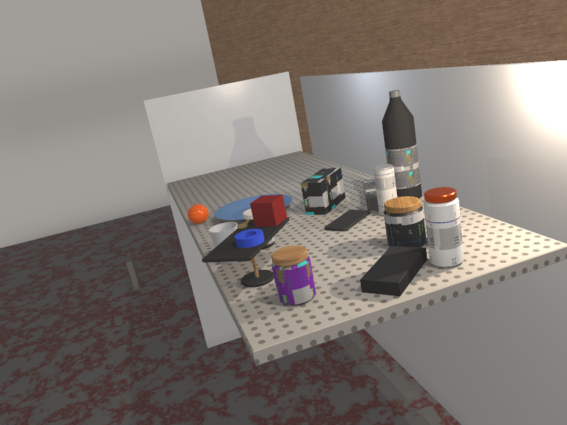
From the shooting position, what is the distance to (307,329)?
0.894 metres

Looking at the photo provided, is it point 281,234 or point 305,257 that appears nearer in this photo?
point 305,257

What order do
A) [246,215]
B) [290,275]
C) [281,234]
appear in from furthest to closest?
[281,234] → [246,215] → [290,275]

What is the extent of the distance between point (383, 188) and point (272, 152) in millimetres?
1205

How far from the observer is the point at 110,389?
242.6cm

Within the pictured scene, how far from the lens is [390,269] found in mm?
998

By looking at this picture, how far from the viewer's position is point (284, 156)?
247.6cm

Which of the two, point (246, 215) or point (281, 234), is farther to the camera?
point (281, 234)

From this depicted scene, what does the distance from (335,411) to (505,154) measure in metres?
1.241

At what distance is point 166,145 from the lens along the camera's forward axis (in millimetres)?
2333

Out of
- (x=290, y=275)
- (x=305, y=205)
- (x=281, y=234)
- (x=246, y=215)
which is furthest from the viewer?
(x=305, y=205)

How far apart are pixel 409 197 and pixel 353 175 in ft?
2.359

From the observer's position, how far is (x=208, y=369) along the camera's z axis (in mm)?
2441

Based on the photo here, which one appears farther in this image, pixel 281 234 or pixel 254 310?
pixel 281 234

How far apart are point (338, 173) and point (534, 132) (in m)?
0.591

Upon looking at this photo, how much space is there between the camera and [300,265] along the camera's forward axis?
964 mm

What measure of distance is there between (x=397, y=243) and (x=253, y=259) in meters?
0.322

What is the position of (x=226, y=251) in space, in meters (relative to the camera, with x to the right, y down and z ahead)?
(-0.117, 0.079, 1.045)

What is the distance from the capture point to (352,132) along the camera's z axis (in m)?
2.047

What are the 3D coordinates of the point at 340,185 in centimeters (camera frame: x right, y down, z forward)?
(17.7, -8.2, 158.3)

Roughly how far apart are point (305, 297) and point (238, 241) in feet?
0.595

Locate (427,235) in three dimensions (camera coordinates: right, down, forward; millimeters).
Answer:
(290, 46, 1028)

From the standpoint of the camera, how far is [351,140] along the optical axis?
2075 mm
